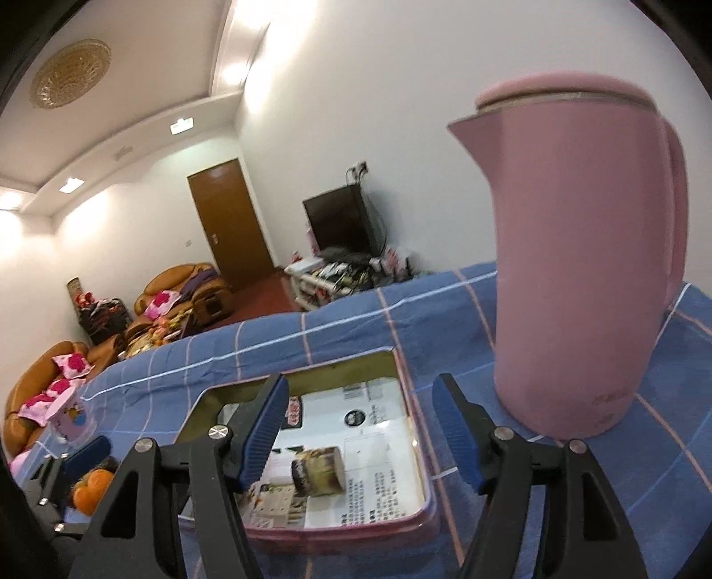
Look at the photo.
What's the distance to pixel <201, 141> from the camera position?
3.25 metres.

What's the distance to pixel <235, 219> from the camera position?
3.88 metres.

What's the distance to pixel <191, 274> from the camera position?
3.32 metres.

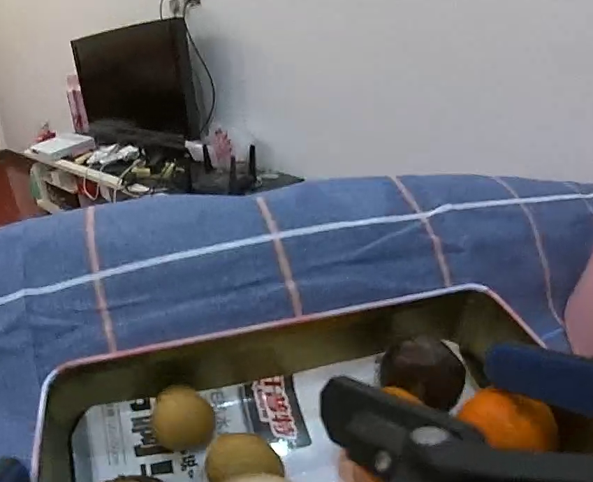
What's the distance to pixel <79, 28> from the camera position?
1.84 metres.

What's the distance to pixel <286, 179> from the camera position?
1.34 metres.

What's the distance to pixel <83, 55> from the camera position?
1.59 metres.

